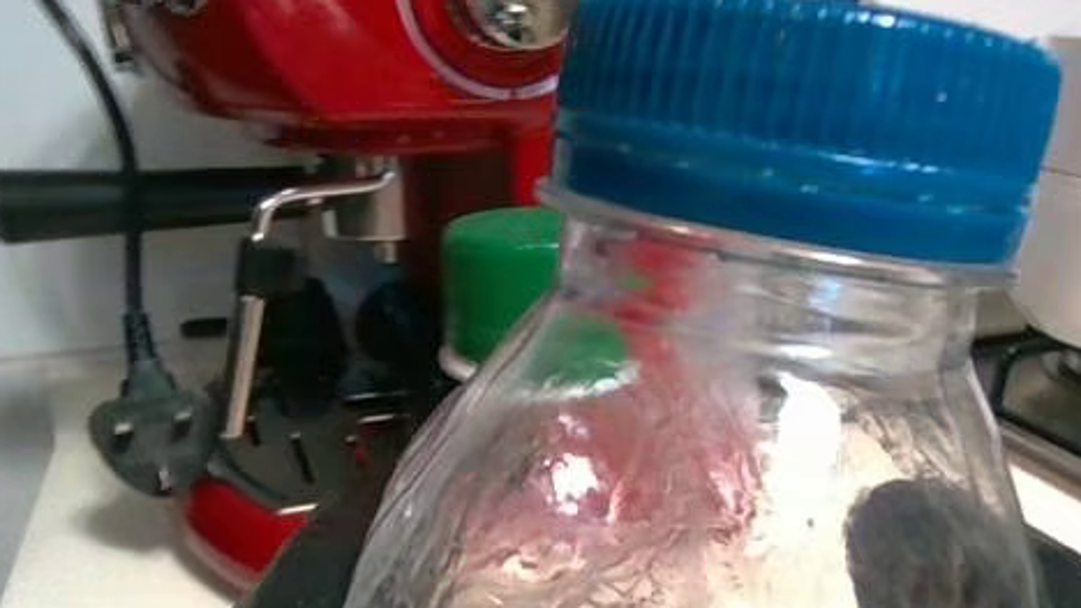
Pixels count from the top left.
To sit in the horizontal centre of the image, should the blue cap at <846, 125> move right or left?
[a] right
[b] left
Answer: b
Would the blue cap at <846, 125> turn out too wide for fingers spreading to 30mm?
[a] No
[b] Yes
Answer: a
